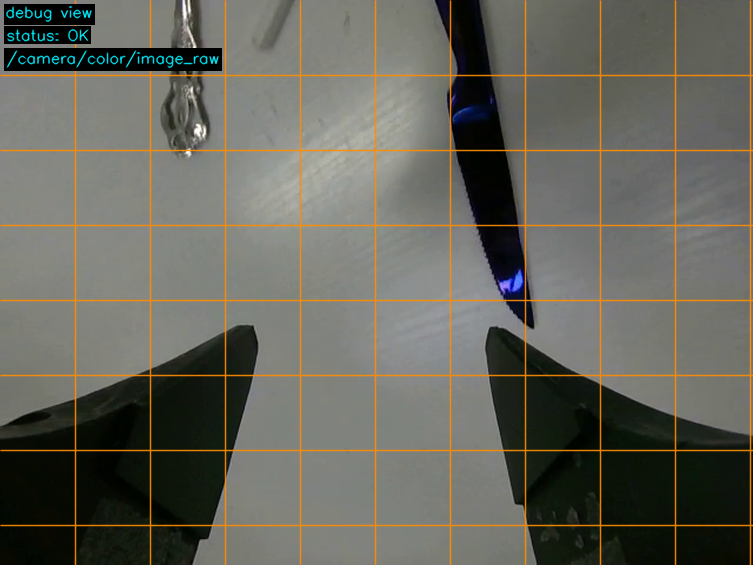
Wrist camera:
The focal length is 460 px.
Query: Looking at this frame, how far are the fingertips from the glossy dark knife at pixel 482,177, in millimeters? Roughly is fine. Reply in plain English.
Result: Distance is 93 mm.
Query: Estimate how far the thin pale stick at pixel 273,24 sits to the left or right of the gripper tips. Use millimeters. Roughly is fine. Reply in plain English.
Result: 43 mm left, roughly.
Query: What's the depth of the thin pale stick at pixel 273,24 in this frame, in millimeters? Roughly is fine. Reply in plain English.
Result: It's 195 mm away.
